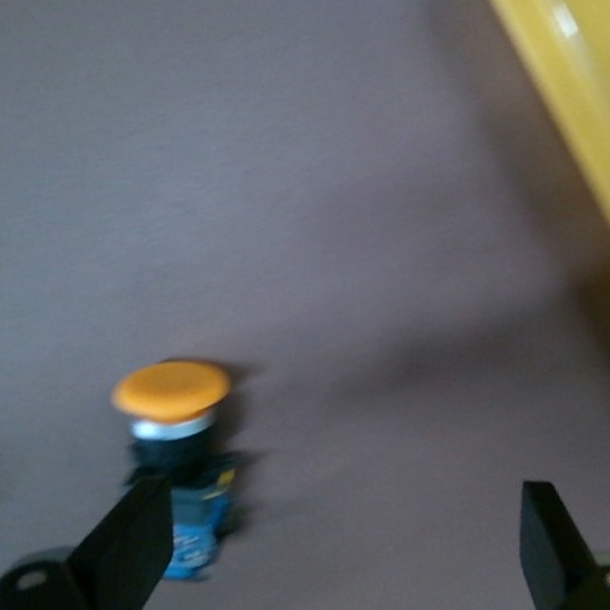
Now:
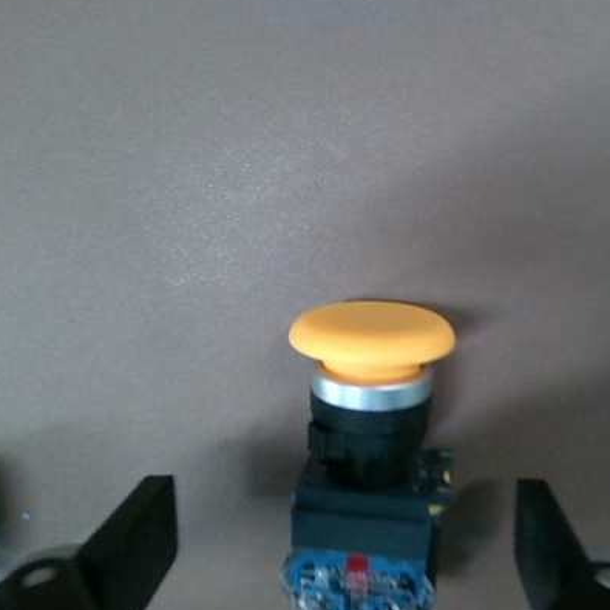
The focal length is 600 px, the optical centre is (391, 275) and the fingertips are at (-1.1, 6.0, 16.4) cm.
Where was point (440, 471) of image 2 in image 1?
[223, 470]
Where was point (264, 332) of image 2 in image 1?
[109, 380]
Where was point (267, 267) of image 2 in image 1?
[110, 338]
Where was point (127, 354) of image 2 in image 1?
[13, 394]
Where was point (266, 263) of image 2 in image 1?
[111, 334]
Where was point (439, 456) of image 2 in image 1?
[223, 460]
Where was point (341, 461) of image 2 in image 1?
[153, 467]
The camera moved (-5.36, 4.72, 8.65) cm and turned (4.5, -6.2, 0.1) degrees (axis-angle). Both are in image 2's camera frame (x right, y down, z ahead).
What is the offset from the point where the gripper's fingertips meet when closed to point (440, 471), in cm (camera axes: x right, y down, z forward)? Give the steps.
Match in image 1: (223, 470)
Lens distortion: small
Without the rotation = (223, 470) rotated by (-4.5, 6.2, -0.1) degrees = (288, 518)
Shift in x = 288 - 440 = -152 px
Pixels from centre = 288 - 391 = -103 px
Depth = (focal length * move right - pixels from centre * move ahead) / shift = (600 * (-5.36) - (-103) * 8.65) / (-152) = (-3216 - (-890.95)) / (-152) = -2325.05 / (-152) = 15.3 cm
Right of the camera = (x - centre x) * depth / focal length = (440 - 391) * 15.3 / 600 = 1.2 cm
Down from the camera = (y - centre y) * depth / focal length = (471 - 275) * 15.3 / 600 = 5.0 cm
From the fingertips = (right, down, depth) - fingertips = (1.2, 5.0, 15.3) - (-1.1, 6.0, 16.4) = (2.3, -1.0, -1.1) cm
If I closed now, would that point be between the fingertips? maybe
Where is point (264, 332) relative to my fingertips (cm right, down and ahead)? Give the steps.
Match in image 1: (109, 380)
Lens distortion: small
Without the rotation = (109, 380) rotated by (-4.5, 6.2, -0.1) degrees = (181, 424)
Shift in y = 424 - 332 = 92 px
Pixels from centre = 424 - 275 = 149 px
Depth = (focal length * move down - pixels from centre * move ahead) / shift = (600 * 4.72 - 149 * 8.65) / 92 = (2832 - 1288.85) / 92 = 1543.15 / 92 = 16.8 cm
Right of the camera = (x - centre x) * depth / focal length = (264 - 391) * 16.8 / 600 = -3.6 cm
Down from the camera = (y - centre y) * depth / focal length = (332 - 275) * 16.8 / 600 = 1.6 cm
From the fingertips = (right, down, depth) - fingertips = (-3.6, 1.6, 16.8) - (-1.1, 6.0, 16.4) = (-2.5, -4.4, 0.4) cm
If I closed now, would that point be between the fingertips? no
